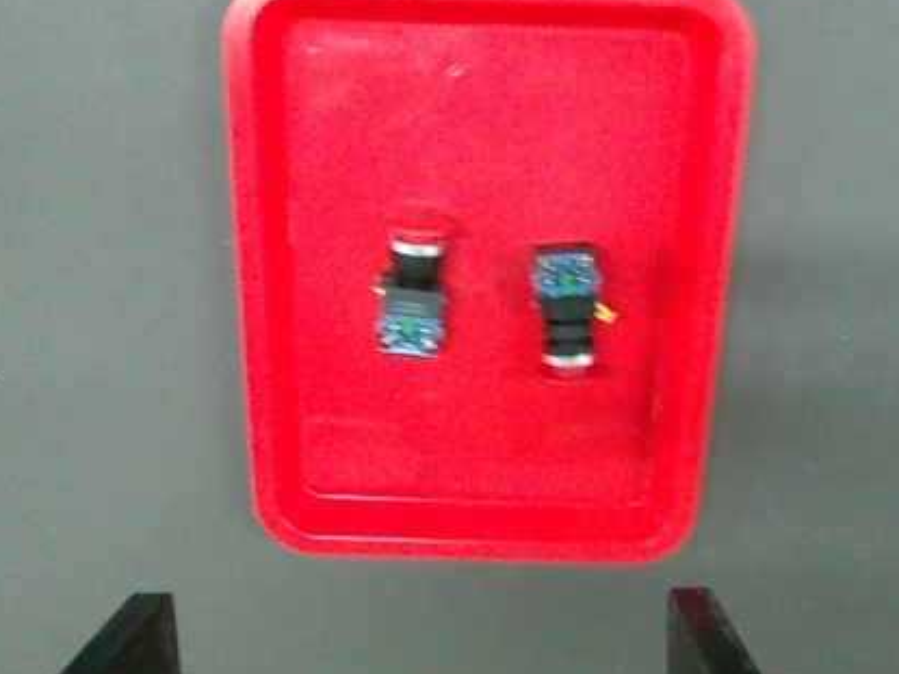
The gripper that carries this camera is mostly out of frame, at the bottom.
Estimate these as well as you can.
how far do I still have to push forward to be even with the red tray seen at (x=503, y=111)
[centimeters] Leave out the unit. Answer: 30.4
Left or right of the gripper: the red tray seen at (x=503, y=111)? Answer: right
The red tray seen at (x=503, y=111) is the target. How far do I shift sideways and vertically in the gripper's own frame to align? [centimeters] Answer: right: 2.3, then up: 15.3
